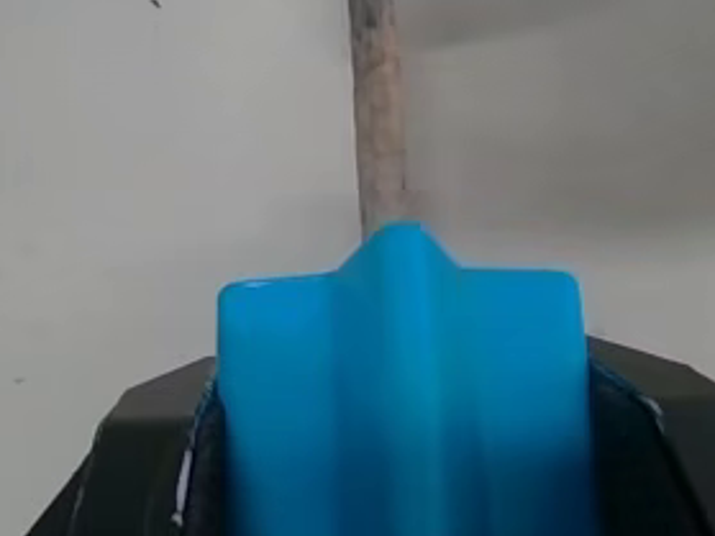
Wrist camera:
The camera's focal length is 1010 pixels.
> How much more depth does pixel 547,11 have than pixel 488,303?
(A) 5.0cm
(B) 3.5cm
B
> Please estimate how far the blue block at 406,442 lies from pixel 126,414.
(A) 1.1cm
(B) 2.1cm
B
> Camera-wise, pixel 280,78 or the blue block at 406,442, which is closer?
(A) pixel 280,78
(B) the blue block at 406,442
B
